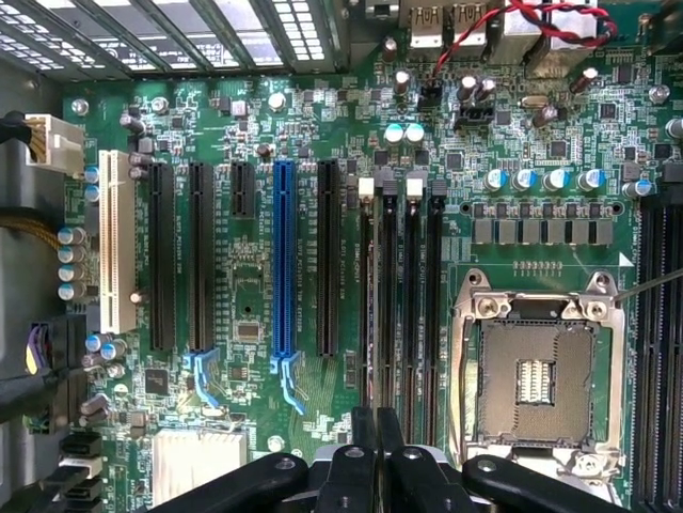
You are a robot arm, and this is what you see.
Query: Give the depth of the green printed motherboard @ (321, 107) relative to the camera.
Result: ~19.9 centimetres
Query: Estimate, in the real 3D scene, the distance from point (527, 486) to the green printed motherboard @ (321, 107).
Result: ~17.1 centimetres
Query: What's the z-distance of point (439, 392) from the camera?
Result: ~19.7 centimetres
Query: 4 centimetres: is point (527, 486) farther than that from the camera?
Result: yes
